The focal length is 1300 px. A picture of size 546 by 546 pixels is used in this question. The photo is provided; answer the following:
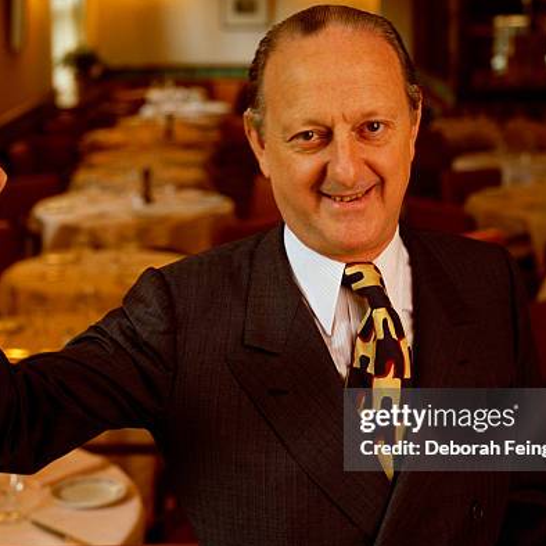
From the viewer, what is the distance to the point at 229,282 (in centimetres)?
144

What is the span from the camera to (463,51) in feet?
38.6

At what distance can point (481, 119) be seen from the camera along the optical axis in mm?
10687

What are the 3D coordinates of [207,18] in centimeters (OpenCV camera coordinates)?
(-83, -322, 1652)

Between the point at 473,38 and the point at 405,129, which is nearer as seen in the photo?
the point at 405,129

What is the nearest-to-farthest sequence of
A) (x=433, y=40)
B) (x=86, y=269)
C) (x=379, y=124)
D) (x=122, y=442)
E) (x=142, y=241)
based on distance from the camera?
(x=379, y=124)
(x=122, y=442)
(x=86, y=269)
(x=142, y=241)
(x=433, y=40)

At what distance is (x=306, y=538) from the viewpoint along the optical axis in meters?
1.34

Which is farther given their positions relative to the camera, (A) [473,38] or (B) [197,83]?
(B) [197,83]

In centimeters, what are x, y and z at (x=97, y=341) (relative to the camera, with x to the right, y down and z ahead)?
(-19, 7, 139)

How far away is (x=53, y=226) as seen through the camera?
256 inches

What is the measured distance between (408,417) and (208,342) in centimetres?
23

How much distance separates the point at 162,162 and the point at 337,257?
792cm

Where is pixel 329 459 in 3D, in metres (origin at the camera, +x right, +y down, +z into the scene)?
(0.06, 0.19, 1.34)

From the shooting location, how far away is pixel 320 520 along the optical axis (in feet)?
4.39

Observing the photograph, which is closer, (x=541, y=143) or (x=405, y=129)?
(x=405, y=129)

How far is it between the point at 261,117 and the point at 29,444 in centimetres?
41

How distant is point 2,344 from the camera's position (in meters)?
4.04

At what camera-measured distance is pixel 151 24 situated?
653 inches

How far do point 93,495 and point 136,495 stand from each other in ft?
0.31

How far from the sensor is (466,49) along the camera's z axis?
11774 millimetres

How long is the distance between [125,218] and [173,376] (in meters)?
5.24

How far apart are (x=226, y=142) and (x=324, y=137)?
10764 mm

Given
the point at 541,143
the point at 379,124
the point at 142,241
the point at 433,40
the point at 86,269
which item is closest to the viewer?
the point at 379,124
